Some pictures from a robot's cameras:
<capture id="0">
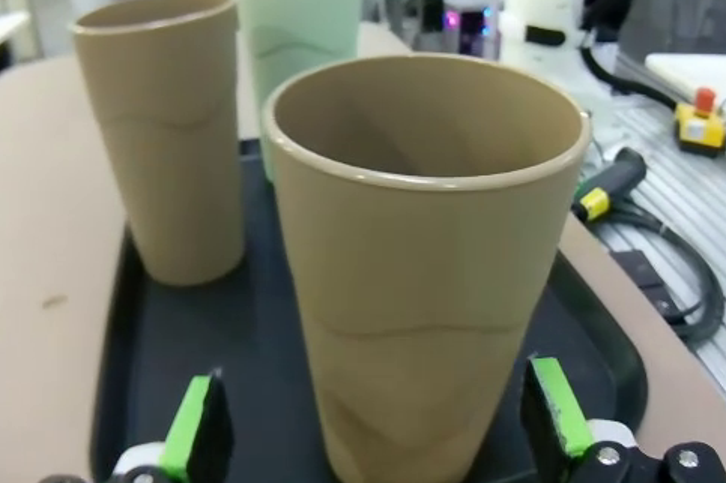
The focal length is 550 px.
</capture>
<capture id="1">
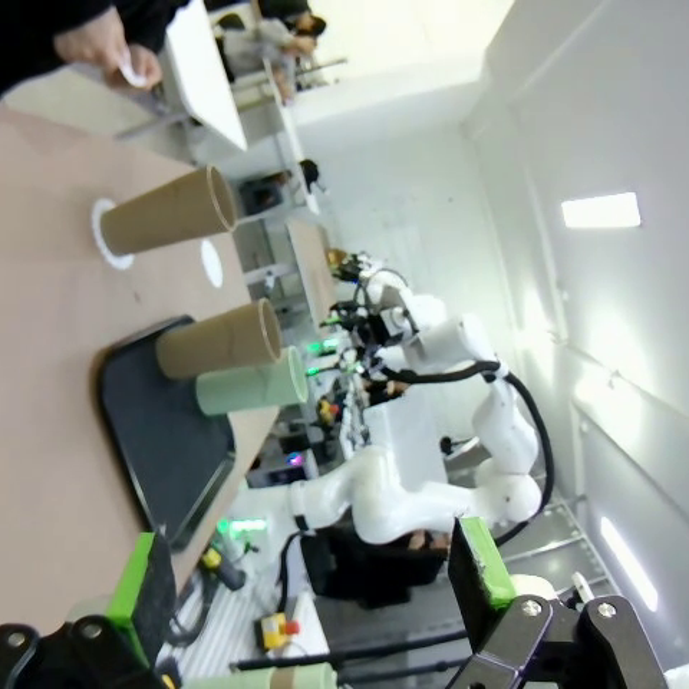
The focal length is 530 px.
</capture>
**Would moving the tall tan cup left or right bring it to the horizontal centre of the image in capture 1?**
right

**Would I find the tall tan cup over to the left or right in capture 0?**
right

